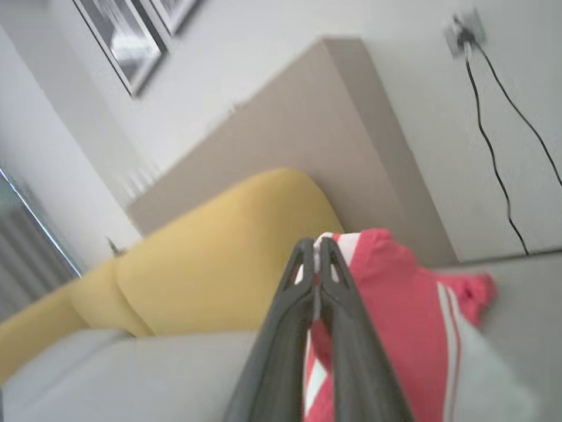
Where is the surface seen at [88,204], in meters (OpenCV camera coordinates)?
(-1.310, -0.044, 2.086)

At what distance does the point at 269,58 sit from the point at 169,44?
0.57 m

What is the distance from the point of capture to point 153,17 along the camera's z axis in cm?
135.3

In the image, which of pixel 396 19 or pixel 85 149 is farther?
pixel 85 149

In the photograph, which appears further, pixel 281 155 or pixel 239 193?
pixel 281 155

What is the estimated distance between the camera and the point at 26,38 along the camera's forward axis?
5.374ft

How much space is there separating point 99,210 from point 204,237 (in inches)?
61.33

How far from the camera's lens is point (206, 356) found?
0.71 m

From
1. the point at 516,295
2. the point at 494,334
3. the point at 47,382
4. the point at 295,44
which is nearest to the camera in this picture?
the point at 494,334

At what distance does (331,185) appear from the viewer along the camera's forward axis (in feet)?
2.77

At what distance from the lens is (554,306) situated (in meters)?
0.31

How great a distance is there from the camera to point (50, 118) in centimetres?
178.7

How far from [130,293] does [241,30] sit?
4.150ft

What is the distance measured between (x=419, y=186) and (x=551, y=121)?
381 millimetres

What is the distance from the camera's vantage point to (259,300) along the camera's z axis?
74.9cm

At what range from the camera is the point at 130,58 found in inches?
61.84

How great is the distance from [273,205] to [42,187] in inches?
108.42

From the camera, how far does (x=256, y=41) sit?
3.604ft

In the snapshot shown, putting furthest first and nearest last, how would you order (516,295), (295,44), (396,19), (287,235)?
(295,44), (396,19), (287,235), (516,295)

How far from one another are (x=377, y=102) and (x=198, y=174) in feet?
2.43

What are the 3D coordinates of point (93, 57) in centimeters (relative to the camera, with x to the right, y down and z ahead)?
(-107.9, -88.5, 176.6)

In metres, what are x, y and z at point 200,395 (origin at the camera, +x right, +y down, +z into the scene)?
(-0.161, 0.371, 0.570)
